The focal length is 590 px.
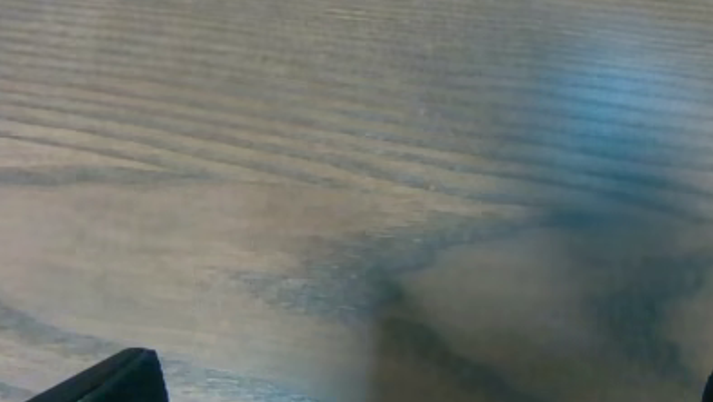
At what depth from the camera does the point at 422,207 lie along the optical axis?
8.30 inches

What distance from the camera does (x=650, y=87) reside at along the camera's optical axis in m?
0.213

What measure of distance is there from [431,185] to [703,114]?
10.6 cm

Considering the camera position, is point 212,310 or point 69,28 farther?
point 69,28

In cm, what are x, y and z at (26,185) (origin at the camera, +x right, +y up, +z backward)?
(-12.5, 0.6, -24.1)

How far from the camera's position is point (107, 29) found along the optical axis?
0.264 m

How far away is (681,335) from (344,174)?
128mm

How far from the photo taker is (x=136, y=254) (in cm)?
22.2

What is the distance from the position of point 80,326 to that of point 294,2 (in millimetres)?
150

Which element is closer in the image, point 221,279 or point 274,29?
point 221,279

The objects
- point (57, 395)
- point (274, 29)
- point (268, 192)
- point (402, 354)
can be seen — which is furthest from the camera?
point (274, 29)

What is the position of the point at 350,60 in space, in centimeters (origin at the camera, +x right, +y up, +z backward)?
(-0.2, 5.7, -23.9)

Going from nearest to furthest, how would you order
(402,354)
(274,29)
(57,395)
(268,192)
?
(57,395) < (402,354) < (268,192) < (274,29)

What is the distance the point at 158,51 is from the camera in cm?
25.6

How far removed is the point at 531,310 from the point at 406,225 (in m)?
0.052

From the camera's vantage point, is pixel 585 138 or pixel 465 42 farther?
pixel 465 42

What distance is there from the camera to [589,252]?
7.68 inches

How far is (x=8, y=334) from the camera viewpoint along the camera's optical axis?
0.219 m

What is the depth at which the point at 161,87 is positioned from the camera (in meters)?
0.248

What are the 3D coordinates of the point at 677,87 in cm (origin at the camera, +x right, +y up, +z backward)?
(12.4, 4.4, -21.1)

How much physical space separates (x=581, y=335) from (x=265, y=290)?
0.108 metres

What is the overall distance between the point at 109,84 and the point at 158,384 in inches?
7.20

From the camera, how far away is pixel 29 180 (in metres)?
0.241
